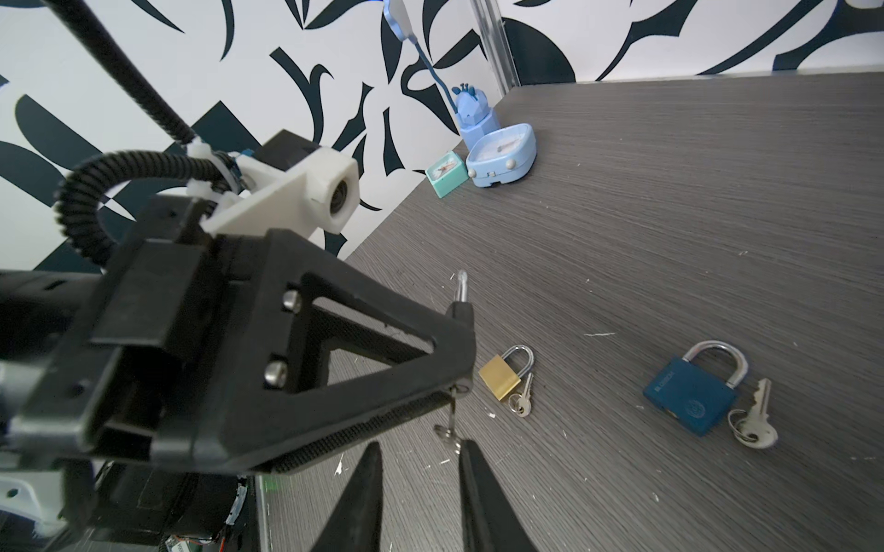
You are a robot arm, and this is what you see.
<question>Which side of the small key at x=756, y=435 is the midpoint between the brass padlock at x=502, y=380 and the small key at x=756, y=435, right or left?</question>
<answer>left</answer>
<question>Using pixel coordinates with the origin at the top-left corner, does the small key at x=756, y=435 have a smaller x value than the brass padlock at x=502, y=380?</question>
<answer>no</answer>
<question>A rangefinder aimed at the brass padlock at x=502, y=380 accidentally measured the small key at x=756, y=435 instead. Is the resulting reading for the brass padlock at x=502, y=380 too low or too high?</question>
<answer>too low</answer>
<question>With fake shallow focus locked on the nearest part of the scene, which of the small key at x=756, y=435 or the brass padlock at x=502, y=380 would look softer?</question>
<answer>the brass padlock</answer>
